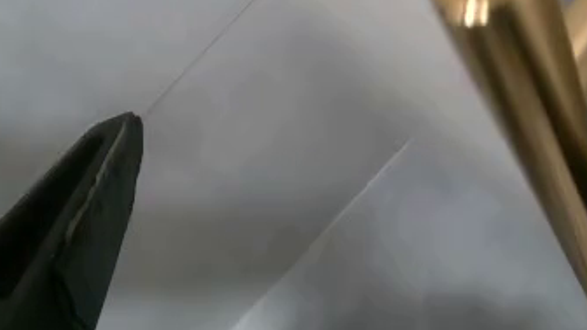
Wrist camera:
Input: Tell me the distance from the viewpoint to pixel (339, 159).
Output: Pixel (339, 159) sits about 84.4cm away.
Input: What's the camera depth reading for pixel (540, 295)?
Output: Estimated at 72.7cm.
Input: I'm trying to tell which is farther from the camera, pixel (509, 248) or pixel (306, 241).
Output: Pixel (306, 241), I'd say.
